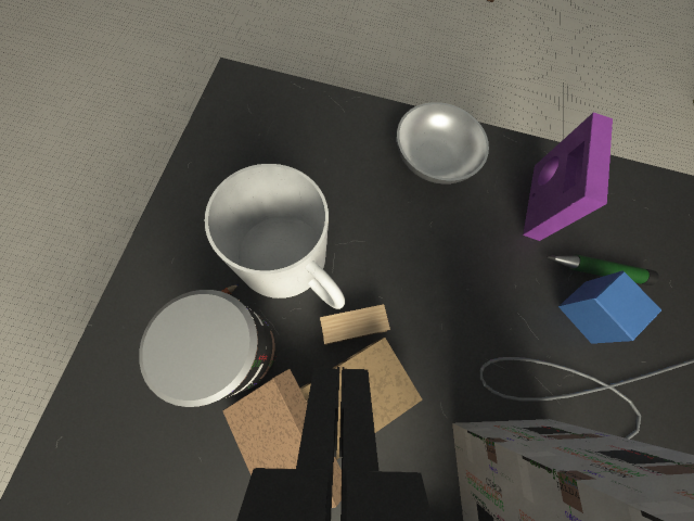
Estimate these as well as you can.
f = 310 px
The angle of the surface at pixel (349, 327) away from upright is 90 deg.
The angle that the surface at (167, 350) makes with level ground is 0 deg.
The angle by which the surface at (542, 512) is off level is 90 deg.
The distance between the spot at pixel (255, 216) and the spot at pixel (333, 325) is 14.0 cm.
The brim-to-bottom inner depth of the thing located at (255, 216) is 9.3 cm.
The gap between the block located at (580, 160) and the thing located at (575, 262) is 2.2 cm.
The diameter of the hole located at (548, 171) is 3.5 cm.
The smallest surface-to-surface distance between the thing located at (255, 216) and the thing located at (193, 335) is 2.1 cm.
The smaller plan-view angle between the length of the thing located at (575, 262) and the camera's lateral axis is 10 deg.
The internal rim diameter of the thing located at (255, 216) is 9.1 cm.
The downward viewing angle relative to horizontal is 71 deg.
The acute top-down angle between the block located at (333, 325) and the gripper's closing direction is 14 deg.
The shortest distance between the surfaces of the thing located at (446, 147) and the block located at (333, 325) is 15.2 cm.
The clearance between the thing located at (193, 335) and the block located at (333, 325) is 4.5 cm.
